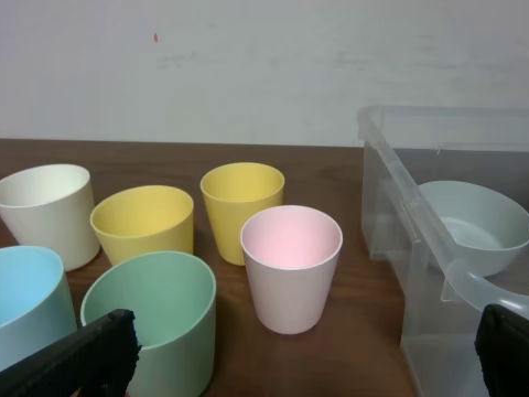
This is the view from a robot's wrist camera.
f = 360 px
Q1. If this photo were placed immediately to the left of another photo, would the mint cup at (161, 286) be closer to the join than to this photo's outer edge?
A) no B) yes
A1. A

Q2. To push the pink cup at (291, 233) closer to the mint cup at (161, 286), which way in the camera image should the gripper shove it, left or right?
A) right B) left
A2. B

